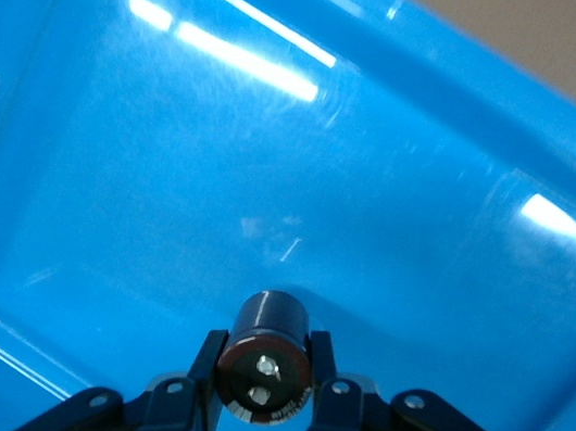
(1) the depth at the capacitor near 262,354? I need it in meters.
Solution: 0.138 m
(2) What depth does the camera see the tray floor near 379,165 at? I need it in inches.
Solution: 6.9 in
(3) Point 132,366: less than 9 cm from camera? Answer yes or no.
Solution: No
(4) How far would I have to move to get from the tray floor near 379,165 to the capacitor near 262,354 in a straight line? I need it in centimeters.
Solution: 8.9 cm
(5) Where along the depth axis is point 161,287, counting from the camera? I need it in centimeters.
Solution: 19.8 cm
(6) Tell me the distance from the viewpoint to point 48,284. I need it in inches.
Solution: 8.1 in
